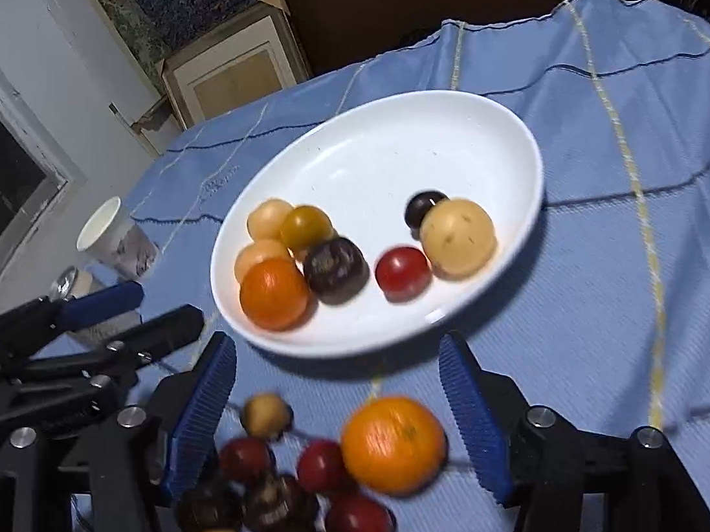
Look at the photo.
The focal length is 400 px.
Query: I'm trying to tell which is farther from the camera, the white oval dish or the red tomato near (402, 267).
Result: In terms of distance to the camera, between the white oval dish and the red tomato near (402, 267) the larger belongs to the white oval dish.
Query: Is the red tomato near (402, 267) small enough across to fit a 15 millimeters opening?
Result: No
